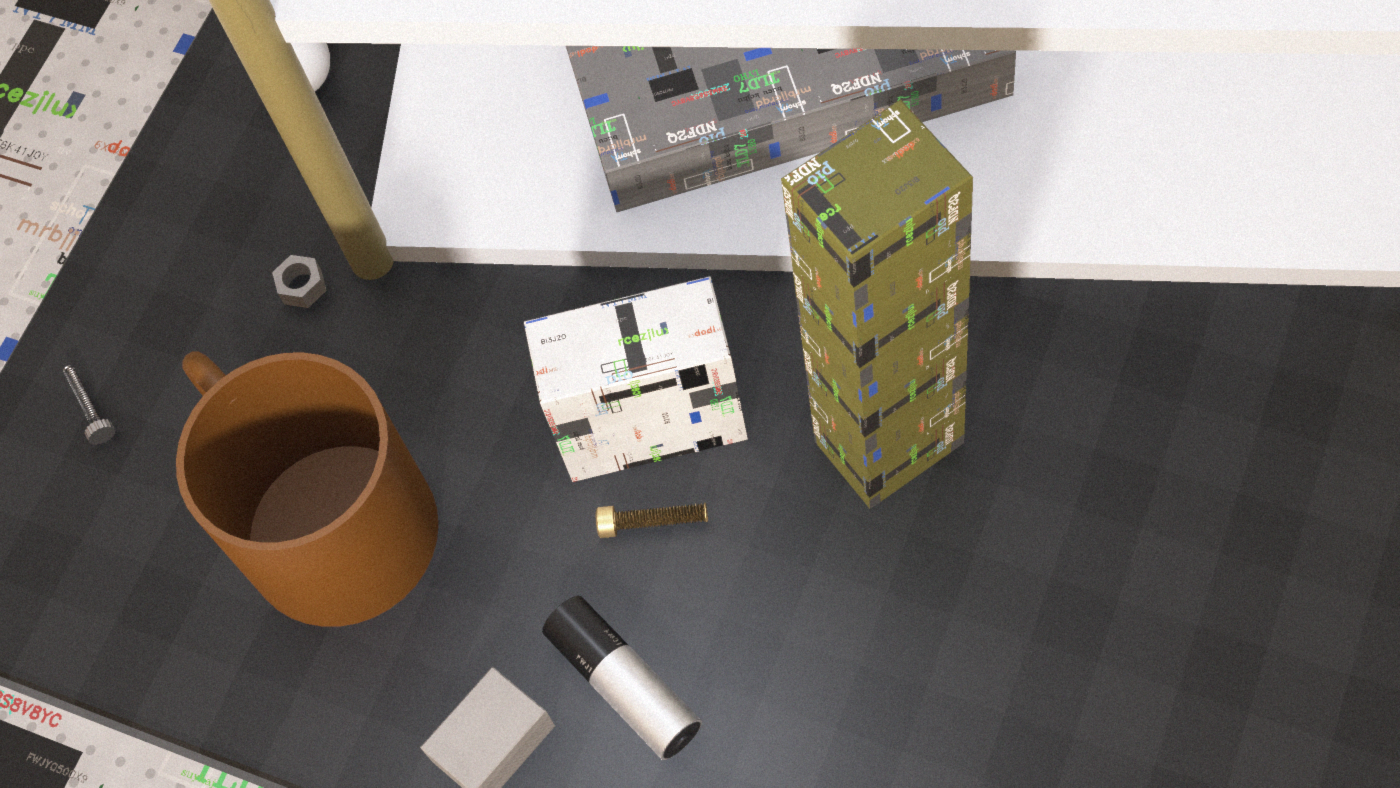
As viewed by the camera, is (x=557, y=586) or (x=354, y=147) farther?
(x=354, y=147)

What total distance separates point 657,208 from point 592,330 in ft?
0.366

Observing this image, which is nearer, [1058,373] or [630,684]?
[630,684]

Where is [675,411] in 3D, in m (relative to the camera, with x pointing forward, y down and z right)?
(0.783, 0.007, -0.010)

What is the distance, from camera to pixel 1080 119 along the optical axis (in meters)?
0.854

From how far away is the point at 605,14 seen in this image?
2.308ft

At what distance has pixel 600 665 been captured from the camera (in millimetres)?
764

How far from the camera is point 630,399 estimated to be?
0.766 m

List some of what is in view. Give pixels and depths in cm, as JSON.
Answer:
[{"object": "battery", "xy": [621, 677], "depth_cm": 76.1}, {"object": "box", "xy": [636, 379], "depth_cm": 75.3}]

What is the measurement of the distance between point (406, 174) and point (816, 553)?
0.820ft

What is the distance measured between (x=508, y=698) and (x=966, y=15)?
0.304 m

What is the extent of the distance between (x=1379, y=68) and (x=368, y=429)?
450 mm

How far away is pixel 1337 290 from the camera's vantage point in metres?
0.822

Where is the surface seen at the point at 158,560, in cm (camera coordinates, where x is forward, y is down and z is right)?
(82.5, 6.8, -22.2)

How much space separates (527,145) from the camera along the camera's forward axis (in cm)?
87.8

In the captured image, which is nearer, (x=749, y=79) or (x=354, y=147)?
(x=749, y=79)

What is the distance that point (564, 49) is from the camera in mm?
898

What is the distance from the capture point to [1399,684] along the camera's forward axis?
0.750m
